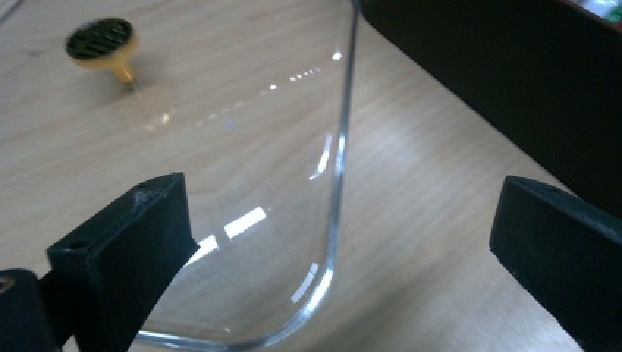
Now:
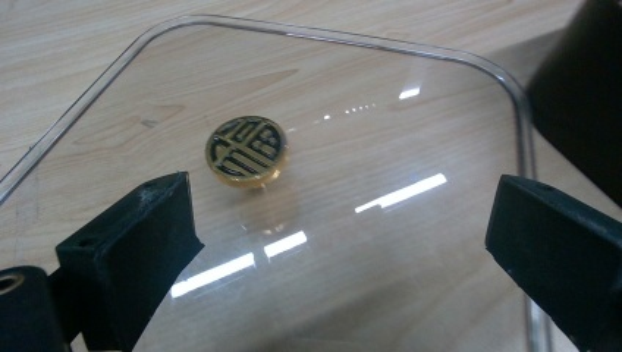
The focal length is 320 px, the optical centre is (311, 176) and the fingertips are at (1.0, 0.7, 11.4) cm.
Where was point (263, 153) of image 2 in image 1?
[115, 41]
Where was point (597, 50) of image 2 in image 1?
out of view
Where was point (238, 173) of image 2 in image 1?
[92, 56]
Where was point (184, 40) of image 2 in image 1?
out of view
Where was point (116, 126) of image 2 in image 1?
[6, 59]
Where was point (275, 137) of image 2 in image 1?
[125, 29]
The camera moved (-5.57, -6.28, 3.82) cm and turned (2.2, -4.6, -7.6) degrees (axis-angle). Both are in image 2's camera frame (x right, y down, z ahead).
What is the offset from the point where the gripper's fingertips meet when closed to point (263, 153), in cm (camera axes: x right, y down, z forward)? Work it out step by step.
Match in image 1: (115, 41)
Lens distortion: small
With the camera's turn undone = (115, 41) rotated by (-2.2, 4.6, 7.6) degrees = (169, 39)
Parallax in y = 39 - 153 = -114 px
Pixels from centre = 39 - 176 = -137 px
Depth = (focal length * move down - pixels from centre * move ahead) / parallax = (320 * (-6.28) - (-137) * 3.82) / (-114) = (-2009.6 - (-523.34)) / (-114) = -1486.26 / (-114) = 13.0 cm
Right of the camera = (x - centre x) * depth / focal length = (263 - 311) * 13.0 / 320 = -1.9 cm
Down from the camera = (y - centre y) * depth / focal length = (153 - 176) * 13.0 / 320 = -0.9 cm
From the fingertips = (right, down, depth) - fingertips = (-1.9, -0.9, 13.0) - (1.0, 0.7, 11.4) = (-2.9, -1.6, 1.6) cm
Between the fingers? no
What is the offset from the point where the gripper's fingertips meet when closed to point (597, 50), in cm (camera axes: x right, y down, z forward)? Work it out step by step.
Match in image 1: out of view, so can't triangulate
Depth by eye: about 13.3 cm
Right of the camera = (x - centre x) * depth / focal length = (597 - 311) * 13.3 / 320 = 11.9 cm
Down from the camera = (y - centre y) * depth / focal length = (50 - 176) * 13.3 / 320 = -5.2 cm
From the fingertips = (right, down, depth) - fingertips = (11.9, -5.2, 13.3) - (1.0, 0.7, 11.4) = (10.9, -5.9, 1.9) cm
Between the fingers? no
